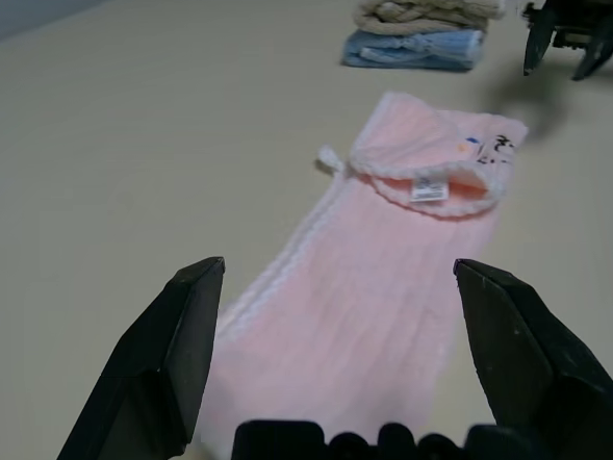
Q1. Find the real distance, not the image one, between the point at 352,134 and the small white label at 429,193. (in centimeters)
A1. Roughly 13.9 cm.

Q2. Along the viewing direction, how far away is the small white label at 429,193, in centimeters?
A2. Roughly 30.3 cm.

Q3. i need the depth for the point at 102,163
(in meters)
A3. Roughly 0.420 m.

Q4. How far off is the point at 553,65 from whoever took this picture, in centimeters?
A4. Roughly 49.6 cm.

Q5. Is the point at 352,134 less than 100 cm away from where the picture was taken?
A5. Yes.

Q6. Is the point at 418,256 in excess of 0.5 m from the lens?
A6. No.

